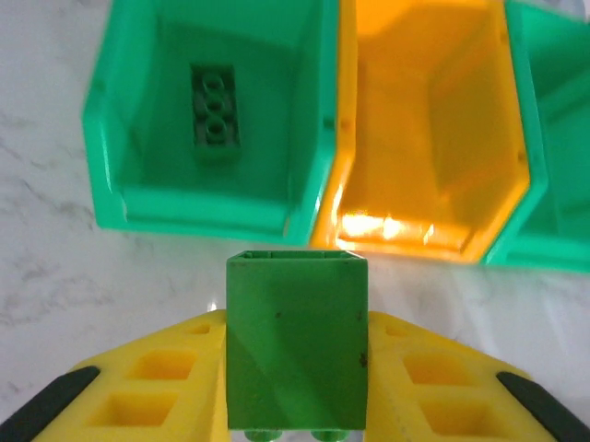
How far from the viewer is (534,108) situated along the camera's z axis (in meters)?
0.227

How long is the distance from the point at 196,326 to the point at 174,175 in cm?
17.5

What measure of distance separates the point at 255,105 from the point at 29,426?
0.802 feet

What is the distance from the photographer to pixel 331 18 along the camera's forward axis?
210mm

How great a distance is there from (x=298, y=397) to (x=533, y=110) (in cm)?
23.8

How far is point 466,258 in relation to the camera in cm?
24.4

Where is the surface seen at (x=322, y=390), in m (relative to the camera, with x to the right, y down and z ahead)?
(0.006, 0.038, 0.079)

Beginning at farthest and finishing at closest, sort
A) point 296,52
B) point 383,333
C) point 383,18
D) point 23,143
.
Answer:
1. point 296,52
2. point 383,18
3. point 23,143
4. point 383,333

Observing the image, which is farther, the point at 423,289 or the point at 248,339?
the point at 423,289

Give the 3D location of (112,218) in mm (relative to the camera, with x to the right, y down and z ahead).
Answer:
(-98, 0, 195)

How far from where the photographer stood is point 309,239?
8.74 inches

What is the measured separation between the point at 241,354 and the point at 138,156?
0.183 metres

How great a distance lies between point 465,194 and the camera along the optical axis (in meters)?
0.266

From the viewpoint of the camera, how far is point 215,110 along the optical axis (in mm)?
243

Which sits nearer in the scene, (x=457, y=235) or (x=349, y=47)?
(x=349, y=47)

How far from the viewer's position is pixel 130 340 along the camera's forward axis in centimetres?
21.3

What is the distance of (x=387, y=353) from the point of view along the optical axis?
0.234 ft
